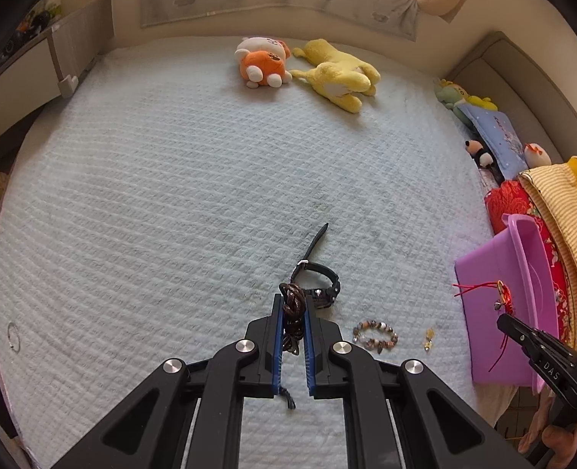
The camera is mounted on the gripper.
How far does point (253, 103) lie from the point of view of this shot?
I'd estimate 45.4 cm.
How far is point (214, 213) located from point (253, 103)?
About 28.6 cm apart.
Distance, point (276, 195) to point (96, 188)?
roughly 32.5 cm
Which of point (214, 213) or point (245, 114) is the shorter distance from the camera?
Closer: point (214, 213)
Find the depth of point (276, 195).
Roughly 37.6 cm from the viewpoint.
